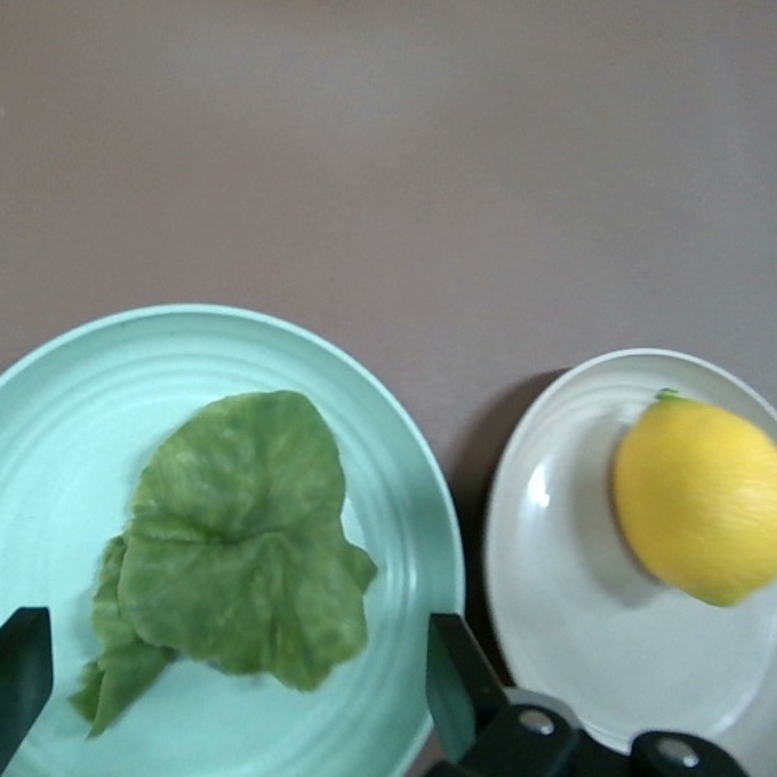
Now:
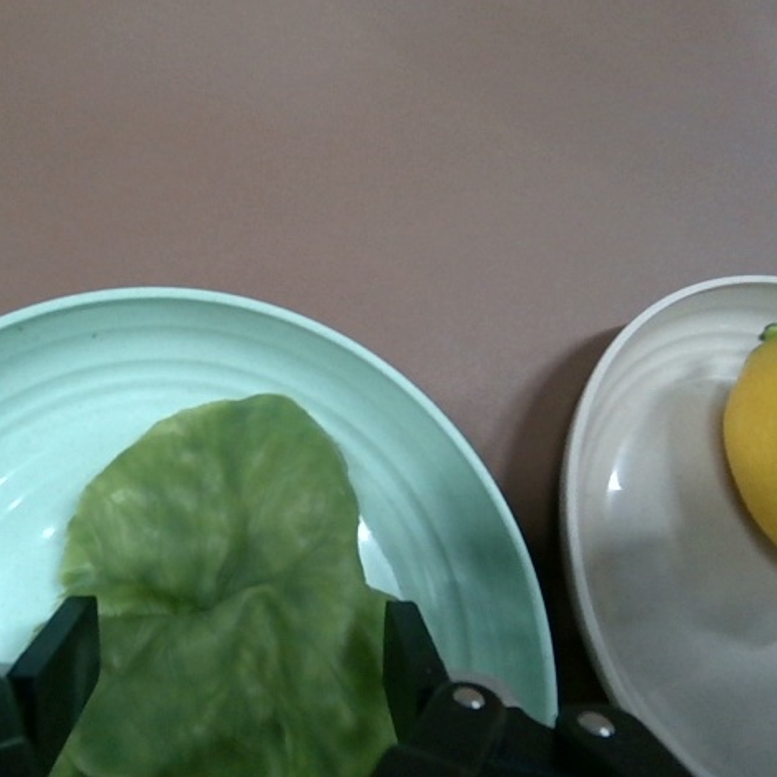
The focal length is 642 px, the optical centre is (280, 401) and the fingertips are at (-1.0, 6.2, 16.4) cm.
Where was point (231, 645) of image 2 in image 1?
[250, 569]
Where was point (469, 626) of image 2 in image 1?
[410, 573]
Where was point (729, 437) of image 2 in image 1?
[618, 467]
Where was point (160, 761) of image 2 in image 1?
[193, 638]
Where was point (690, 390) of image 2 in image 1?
[601, 426]
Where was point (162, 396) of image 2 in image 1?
[213, 382]
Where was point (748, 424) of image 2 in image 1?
[630, 461]
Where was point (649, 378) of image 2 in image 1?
[572, 414]
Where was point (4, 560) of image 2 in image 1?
[90, 489]
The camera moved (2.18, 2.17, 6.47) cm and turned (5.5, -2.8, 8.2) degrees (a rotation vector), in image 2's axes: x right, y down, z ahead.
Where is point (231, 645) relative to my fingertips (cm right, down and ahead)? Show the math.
Same point in image 1: (250, 569)
Lens distortion: small
Without the rotation = (250, 569) rotated by (-5.5, 2.8, -8.2) degrees = (310, 637)
Shift in x = 310 - 231 = 79 px
Pixels from centre = 310 - 280 = 30 px
Depth = (focal length · move right - pixels from centre · move ahead) / shift = (642 · 2.18 - 30 · 6.47) / 79 = (1399.56 - 194.1) / 79 = 1205.46 / 79 = 15.3 cm
Right of the camera = (x - centre x) · depth / focal length = (231 - 280) · 15.3 / 642 = -1.2 cm
Down from the camera = (y - centre y) · depth / focal length = (645 - 401) · 15.3 / 642 = 5.8 cm
From the fingertips = (right, down, depth) - fingertips = (-1.2, 5.8, 15.3) - (-1.0, 6.2, 16.4) = (-0.2, -0.4, -1.1) cm
Would closing now pinch that exact spot? yes
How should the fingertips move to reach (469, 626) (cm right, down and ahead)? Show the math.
Same point in image 1: (410, 573)
Lens distortion: small
Without the rotation = (410, 573) rotated by (-5.5, 2.8, -8.2) degrees = (476, 620)
Shift in x = 476 - 469 = 7 px, too small to triangulate
Depth by eye ≈ 17.8 cm
Right of the camera = (x - centre x) · depth / focal length = (469 - 280) · 17.8 / 642 = 5.2 cm
Down from the camera = (y - centre y) · depth / focal length = (626 - 401) · 17.8 / 642 = 6.2 cm
From the fingertips = (right, down, depth) - fingertips = (5.2, 6.2, 17.8) - (-1.0, 6.2, 16.4) = (6.2, 0.0, 1.4) cm
Would closing now pinch that exact spot? no
